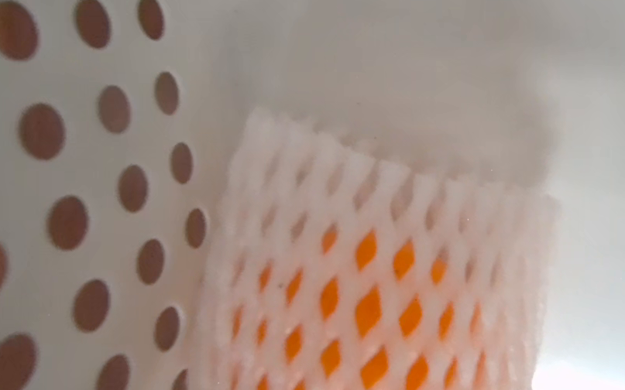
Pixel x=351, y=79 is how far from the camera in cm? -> About 13.0 cm
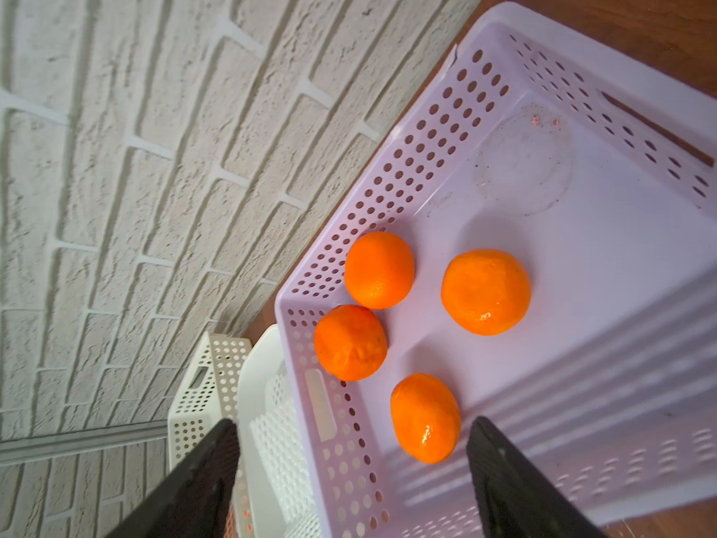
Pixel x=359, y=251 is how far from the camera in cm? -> About 30.6 cm
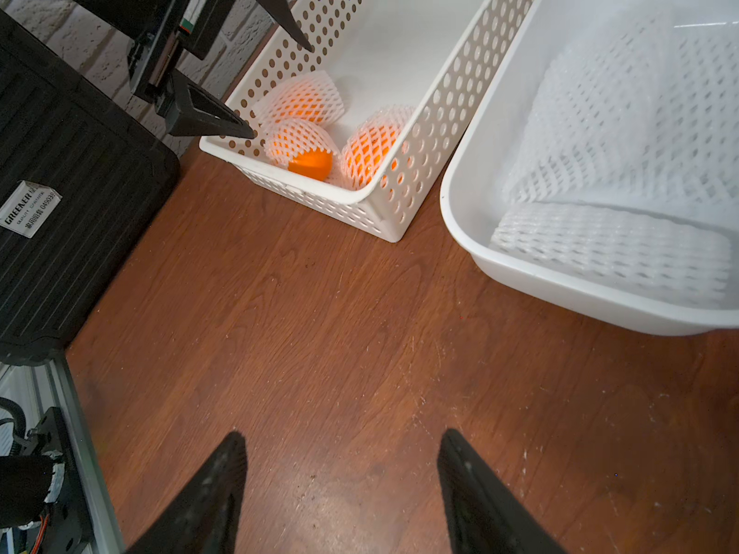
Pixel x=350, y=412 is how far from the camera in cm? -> About 23.8 cm
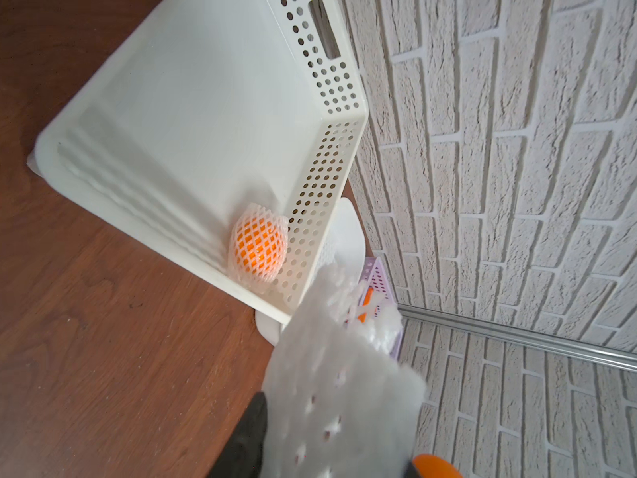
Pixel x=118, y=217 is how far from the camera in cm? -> About 15.7 cm
